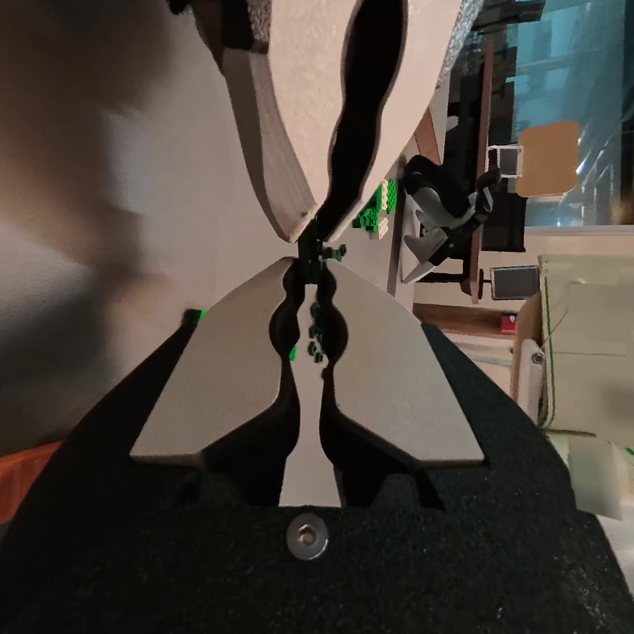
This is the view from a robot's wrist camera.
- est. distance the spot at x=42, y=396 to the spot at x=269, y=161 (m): 0.093
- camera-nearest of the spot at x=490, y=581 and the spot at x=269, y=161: spot at x=490, y=581
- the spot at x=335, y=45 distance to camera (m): 0.075
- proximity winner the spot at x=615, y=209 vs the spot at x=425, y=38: spot at x=425, y=38
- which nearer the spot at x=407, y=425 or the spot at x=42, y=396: spot at x=407, y=425
